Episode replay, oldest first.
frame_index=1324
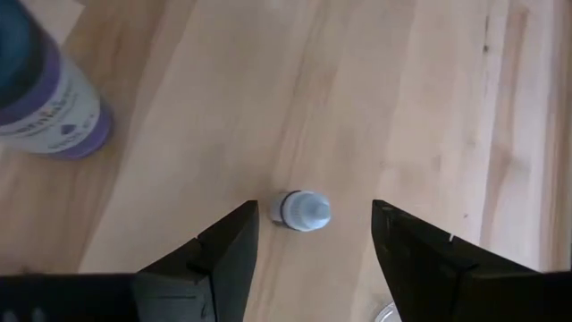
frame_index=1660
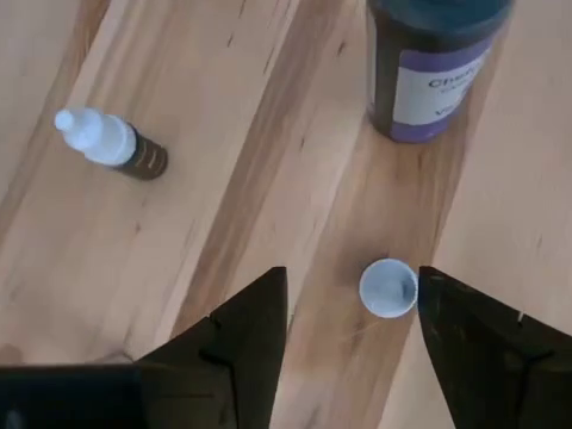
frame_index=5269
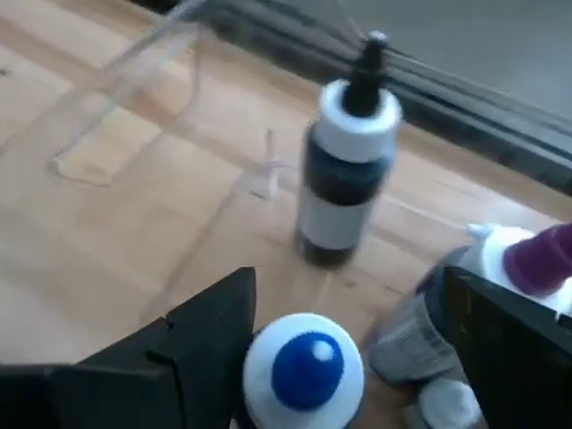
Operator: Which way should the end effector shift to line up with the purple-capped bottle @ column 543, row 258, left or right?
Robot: Pretty sure it's right.
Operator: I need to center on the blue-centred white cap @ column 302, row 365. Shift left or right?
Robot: The blue-centred white cap @ column 302, row 365? left.
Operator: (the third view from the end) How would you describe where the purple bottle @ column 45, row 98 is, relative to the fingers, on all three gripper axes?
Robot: About 3.0 inches left, 1.7 inches up and 0.7 inches back.
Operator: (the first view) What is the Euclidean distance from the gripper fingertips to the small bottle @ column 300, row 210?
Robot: Something like 0.5 inches.
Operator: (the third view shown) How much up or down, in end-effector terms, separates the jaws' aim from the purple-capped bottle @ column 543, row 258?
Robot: You need 0.2 inches up.
